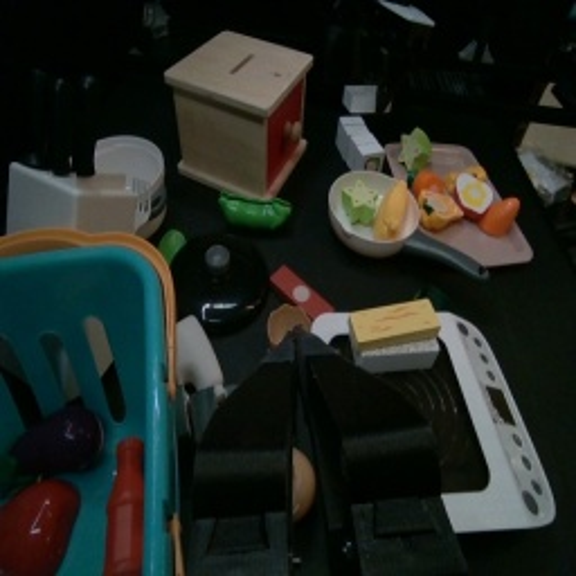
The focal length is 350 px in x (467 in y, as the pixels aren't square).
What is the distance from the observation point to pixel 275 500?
7.0 cm

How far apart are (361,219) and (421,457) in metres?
0.42

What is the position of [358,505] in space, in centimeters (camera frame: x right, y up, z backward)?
(1.4, -3.3, -7.1)

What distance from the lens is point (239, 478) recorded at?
0.230 ft

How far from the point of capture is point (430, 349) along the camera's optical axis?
286 millimetres

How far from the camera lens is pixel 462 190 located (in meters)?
0.52

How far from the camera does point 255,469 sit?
7.1 centimetres

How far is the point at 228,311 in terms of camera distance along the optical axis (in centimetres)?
36.4

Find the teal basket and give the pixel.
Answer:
(102, 304)

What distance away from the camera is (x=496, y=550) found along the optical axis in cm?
27.8

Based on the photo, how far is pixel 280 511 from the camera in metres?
0.07

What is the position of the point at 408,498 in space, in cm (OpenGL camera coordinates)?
(2.4, -3.2, -7.1)
